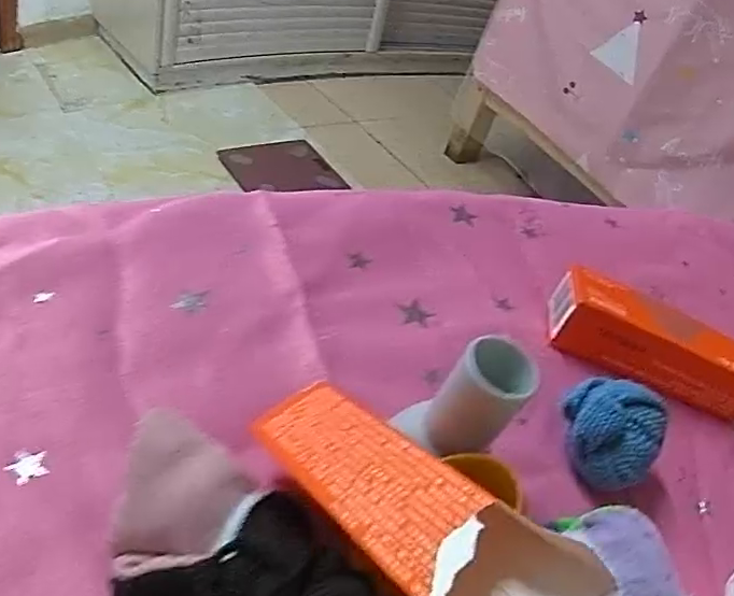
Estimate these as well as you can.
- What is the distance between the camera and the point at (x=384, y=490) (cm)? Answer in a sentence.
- The estimated depth of the point at (x=384, y=490) from the camera is 13.0 cm.
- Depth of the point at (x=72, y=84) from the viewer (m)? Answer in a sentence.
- Looking through the camera, the point at (x=72, y=84) is about 1.856 m away.
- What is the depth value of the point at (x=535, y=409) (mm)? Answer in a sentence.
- Relative to the camera, the point at (x=535, y=409) sits at a depth of 215 mm.
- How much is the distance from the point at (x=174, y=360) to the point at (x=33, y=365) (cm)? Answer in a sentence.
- The distance separating the point at (x=174, y=360) and the point at (x=33, y=365) is roughly 4.2 cm.
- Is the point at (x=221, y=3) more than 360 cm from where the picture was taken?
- No
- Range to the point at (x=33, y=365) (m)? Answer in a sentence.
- The z-distance from the camera to the point at (x=33, y=365) is 0.176 m.
